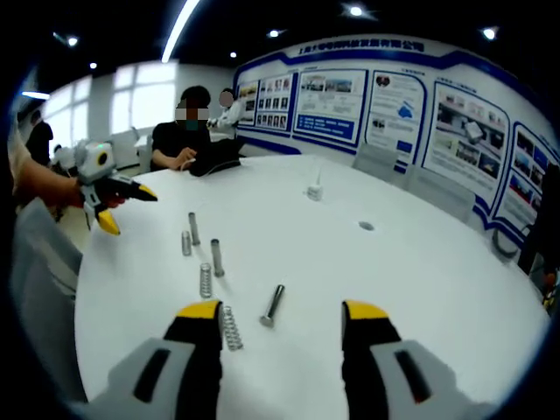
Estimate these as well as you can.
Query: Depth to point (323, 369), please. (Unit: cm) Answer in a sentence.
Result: Point (323, 369) sits 13.7 centimeters from the camera.
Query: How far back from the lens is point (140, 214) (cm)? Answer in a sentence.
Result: Point (140, 214) appears at a camera distance of 33.7 centimeters.
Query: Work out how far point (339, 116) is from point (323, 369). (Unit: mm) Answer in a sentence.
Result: The real-world distance between point (339, 116) and point (323, 369) is approximately 2487 millimeters.
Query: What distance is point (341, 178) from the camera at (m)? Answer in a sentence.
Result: Point (341, 178) sits 0.746 meters from the camera.
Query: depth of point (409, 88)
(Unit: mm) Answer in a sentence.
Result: The z-distance from the camera to point (409, 88) is 1234 millimeters.
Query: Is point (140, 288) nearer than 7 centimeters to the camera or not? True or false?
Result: false
